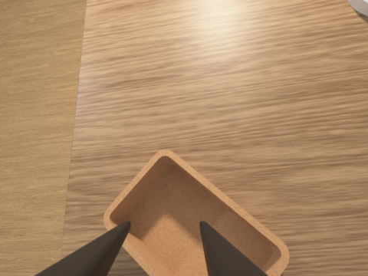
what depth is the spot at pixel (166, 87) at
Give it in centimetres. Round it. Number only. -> 35
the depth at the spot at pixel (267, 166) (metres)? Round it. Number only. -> 0.29
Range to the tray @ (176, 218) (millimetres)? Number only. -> 287
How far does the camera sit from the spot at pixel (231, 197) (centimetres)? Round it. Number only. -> 29
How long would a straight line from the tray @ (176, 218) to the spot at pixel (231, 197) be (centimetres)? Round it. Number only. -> 7
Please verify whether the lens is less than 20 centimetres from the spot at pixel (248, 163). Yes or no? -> No
